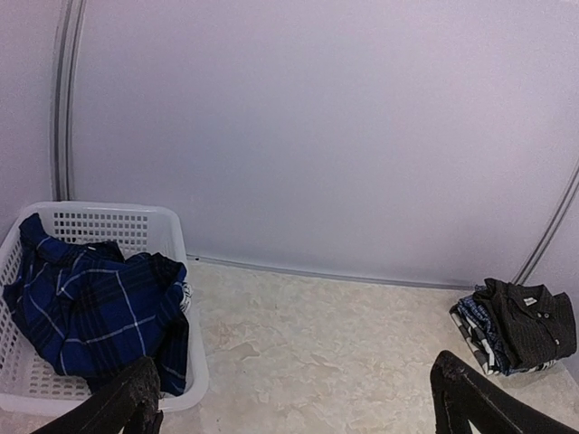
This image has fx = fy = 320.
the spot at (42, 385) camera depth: 0.26 metres
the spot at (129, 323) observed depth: 0.32 metres
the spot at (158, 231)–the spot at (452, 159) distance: 0.56 metres
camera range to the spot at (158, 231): 0.50 metres
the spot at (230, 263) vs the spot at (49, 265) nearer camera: The spot at (49, 265)
